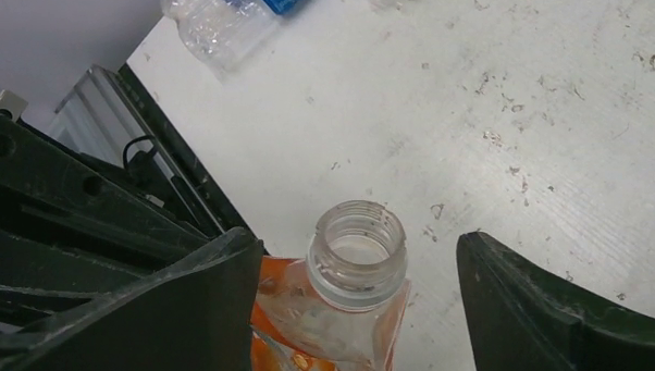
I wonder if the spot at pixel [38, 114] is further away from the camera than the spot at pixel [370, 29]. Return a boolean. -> True
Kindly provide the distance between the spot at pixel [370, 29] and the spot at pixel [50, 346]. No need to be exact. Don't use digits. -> Forty-seven centimetres.
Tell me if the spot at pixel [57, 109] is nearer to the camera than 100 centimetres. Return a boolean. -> True
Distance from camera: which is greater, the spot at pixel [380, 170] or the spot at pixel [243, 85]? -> The spot at pixel [243, 85].
